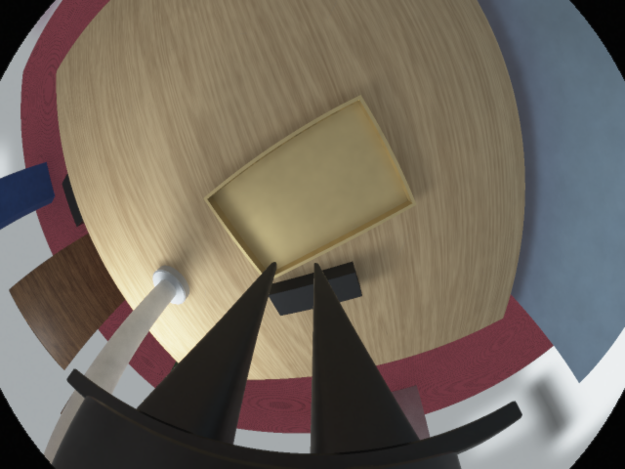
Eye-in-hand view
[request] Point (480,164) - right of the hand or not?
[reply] yes
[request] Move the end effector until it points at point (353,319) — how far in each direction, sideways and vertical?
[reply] 8.6 cm to the right / 25.2 cm down
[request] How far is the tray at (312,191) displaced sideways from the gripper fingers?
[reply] 0.7 cm to the right
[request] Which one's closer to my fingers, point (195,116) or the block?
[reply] the block
